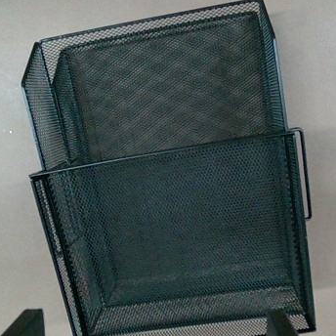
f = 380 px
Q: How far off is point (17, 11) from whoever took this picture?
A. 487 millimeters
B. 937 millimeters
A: A
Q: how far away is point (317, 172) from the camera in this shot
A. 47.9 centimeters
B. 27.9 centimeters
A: A
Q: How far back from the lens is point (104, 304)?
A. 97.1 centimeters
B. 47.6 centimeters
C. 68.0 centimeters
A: B
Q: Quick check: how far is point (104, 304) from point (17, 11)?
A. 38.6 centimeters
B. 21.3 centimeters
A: A
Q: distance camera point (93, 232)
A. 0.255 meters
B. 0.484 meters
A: B
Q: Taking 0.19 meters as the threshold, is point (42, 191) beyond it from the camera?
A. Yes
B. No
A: A
